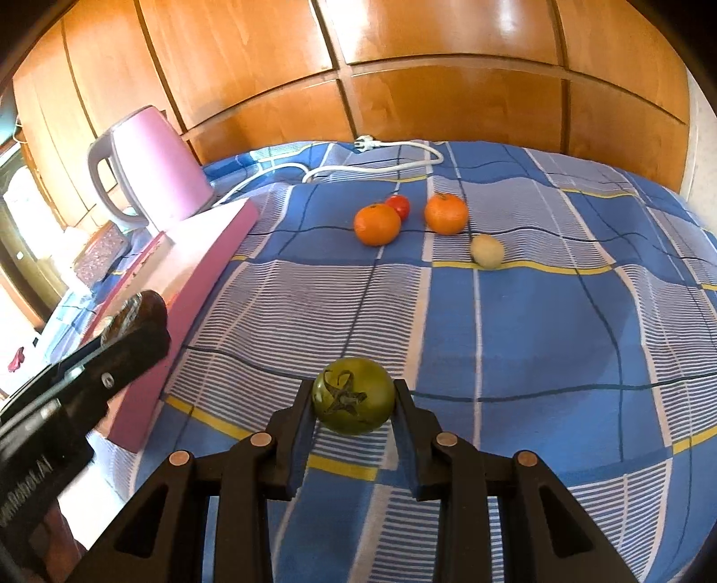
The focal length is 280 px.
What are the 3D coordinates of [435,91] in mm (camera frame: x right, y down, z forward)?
(136, -359, 326)

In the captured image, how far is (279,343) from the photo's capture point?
0.182 m

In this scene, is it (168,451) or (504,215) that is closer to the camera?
(168,451)

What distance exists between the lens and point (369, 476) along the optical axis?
0.372ft

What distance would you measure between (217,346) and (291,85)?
46.3 cm

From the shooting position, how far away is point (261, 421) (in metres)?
0.145

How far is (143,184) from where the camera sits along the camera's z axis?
1.016 ft

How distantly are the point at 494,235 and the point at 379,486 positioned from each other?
211mm

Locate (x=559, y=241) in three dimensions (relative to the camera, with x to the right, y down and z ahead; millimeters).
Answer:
(184, -62, 188)

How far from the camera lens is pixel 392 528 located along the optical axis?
9.4cm

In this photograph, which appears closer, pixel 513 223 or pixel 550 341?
pixel 550 341

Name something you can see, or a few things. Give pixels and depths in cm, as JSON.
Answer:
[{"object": "pale round fruit", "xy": [487, 251], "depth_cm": 17.9}, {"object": "small red tomato", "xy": [399, 205], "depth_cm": 24.2}, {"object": "green tomato", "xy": [353, 395], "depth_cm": 9.6}]

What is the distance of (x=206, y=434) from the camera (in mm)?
144

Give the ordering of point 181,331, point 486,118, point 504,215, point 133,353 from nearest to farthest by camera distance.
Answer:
1. point 133,353
2. point 181,331
3. point 504,215
4. point 486,118

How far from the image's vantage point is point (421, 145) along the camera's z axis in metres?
0.352

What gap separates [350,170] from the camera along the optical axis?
303 millimetres

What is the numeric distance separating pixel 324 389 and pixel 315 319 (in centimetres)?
9.4

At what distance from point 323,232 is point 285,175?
0.742 feet
